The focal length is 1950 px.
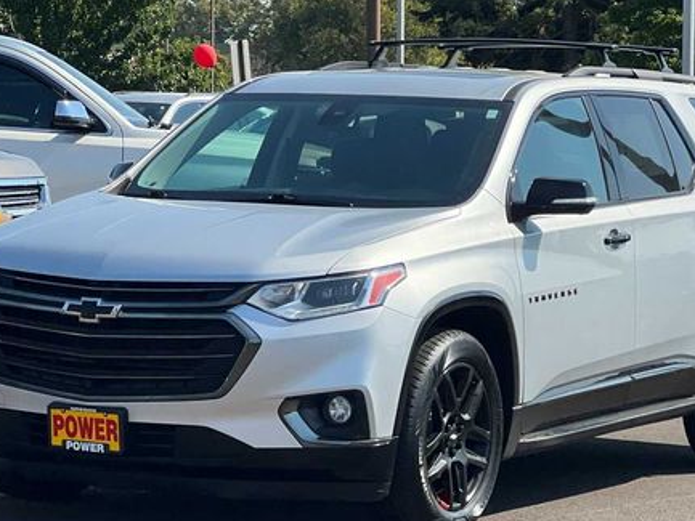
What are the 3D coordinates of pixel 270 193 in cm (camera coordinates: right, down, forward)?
(-33, -28, 827)

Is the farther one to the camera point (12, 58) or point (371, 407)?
point (12, 58)

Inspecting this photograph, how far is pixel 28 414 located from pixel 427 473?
155cm

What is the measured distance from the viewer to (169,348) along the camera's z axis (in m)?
7.25

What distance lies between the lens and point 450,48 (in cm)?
1018

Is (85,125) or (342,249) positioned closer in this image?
(342,249)

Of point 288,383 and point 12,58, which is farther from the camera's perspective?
point 12,58

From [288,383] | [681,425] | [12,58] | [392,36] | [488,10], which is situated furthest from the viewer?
[392,36]

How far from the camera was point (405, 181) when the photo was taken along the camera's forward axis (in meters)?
8.24

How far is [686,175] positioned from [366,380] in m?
2.93

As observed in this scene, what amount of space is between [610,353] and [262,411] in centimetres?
208

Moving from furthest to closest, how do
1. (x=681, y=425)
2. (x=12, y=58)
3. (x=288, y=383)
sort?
(x=12, y=58) > (x=681, y=425) > (x=288, y=383)

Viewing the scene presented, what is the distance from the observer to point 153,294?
7257 millimetres

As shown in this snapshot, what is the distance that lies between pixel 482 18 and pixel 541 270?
53403 millimetres

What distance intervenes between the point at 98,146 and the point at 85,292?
20.2ft

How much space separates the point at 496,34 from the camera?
59.7 m

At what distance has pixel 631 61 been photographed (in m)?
40.9

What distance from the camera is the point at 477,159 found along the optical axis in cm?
825

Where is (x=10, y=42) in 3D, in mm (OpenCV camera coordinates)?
(-2285, -1479, 13328)

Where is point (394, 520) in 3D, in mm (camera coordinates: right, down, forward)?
(180, 1007, 7540)

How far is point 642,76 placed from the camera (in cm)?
968

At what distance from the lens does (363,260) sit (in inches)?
288

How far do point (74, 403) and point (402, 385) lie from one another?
123 cm
